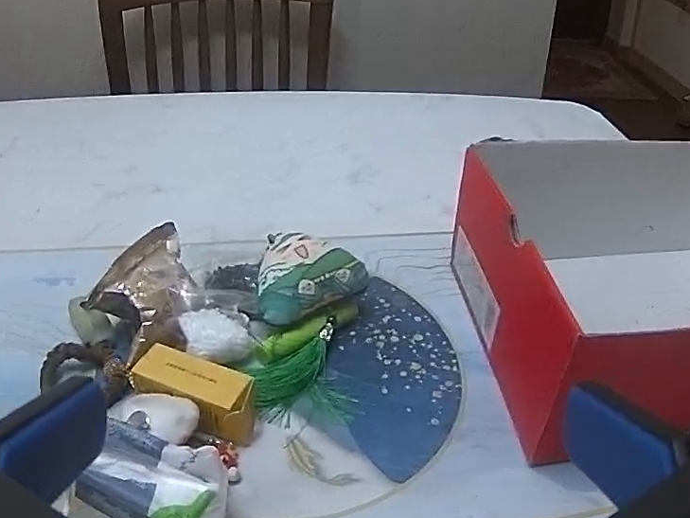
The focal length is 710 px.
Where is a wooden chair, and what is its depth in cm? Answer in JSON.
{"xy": [218, 28], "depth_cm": 134.8}
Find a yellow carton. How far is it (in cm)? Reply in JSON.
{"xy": [195, 387], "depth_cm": 39.6}
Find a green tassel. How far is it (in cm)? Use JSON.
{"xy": [303, 375], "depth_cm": 44.3}
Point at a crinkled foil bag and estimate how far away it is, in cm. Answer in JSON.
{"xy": [146, 269], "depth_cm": 46.1}
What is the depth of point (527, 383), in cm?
40.0
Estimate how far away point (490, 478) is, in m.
0.39
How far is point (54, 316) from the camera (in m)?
0.48
